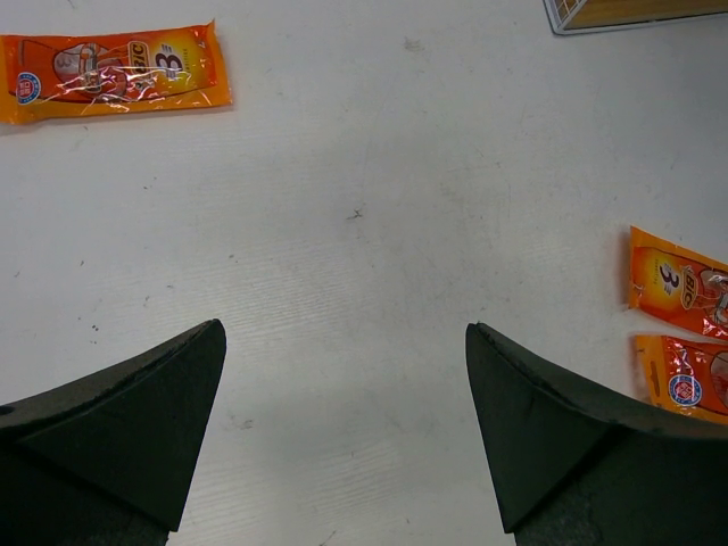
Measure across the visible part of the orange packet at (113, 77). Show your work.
Physical span ≈ 6.1 cm
Edges: (111, 35), (116, 112)
Span in pixels = √((116 - 111)² + (112 - 35)²) = 77 px
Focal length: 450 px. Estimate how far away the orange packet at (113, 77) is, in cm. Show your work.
Depth = focal length × physical span / span in pixels = 450 × 6.1 / 77 = 35.6 cm
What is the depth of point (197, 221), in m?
0.356
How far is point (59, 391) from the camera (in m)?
0.087
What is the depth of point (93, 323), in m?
0.334
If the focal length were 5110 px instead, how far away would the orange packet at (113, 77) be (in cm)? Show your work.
Depth = focal length × physical span / span in pixels = 5110 × 6.1 / 77 = 404.8 cm
